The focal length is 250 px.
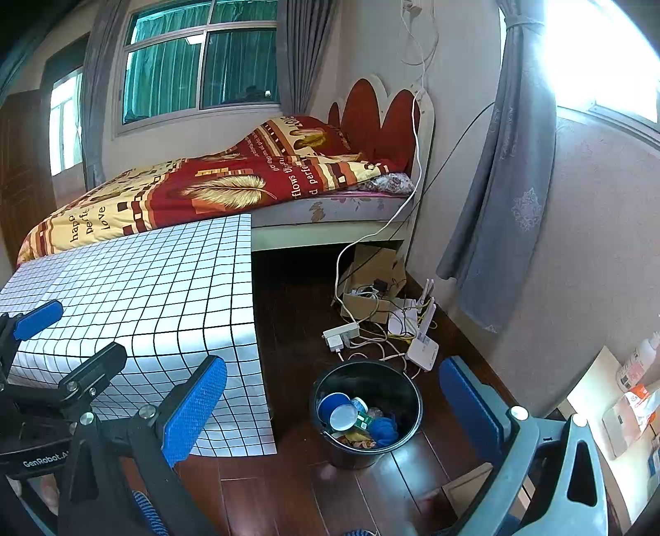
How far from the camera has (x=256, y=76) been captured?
5.259 ft

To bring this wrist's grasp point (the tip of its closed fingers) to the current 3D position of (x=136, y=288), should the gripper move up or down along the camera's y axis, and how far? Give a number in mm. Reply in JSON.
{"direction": "up", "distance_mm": 28}

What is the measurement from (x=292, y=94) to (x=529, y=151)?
200.1 cm

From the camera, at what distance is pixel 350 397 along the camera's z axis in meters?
0.63

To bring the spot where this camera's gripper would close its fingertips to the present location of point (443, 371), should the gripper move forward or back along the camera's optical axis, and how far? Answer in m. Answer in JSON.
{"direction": "back", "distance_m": 0.027}

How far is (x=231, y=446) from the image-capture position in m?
0.54

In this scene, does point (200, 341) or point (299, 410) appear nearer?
point (200, 341)

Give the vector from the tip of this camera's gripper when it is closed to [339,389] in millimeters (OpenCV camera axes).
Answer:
(19, 227, 469)

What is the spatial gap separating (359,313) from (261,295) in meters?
0.46

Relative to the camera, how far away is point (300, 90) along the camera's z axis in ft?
5.52

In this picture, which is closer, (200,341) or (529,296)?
(200,341)

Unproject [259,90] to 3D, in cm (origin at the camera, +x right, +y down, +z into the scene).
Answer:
(-64.4, -173.1, 169.8)

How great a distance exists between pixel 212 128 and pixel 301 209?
1.60 m

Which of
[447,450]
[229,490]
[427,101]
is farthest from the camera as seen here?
[427,101]

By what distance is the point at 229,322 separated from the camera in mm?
372

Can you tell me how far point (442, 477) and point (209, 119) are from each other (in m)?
2.63

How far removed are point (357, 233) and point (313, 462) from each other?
0.85 meters

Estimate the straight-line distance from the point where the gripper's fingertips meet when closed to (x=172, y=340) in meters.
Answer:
0.33

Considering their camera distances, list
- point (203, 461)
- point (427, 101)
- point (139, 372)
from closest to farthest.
point (139, 372), point (203, 461), point (427, 101)

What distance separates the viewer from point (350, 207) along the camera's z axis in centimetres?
94.5

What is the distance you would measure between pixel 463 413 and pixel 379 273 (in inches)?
44.39

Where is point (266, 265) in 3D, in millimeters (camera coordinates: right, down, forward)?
(-361, -105, 1358)

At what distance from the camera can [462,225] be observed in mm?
645

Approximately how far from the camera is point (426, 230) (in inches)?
41.50

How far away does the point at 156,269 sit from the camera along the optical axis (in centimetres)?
49.4

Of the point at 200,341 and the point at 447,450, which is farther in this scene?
the point at 447,450

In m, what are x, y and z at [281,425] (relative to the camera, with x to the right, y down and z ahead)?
(-0.146, 0.411, 0.647)
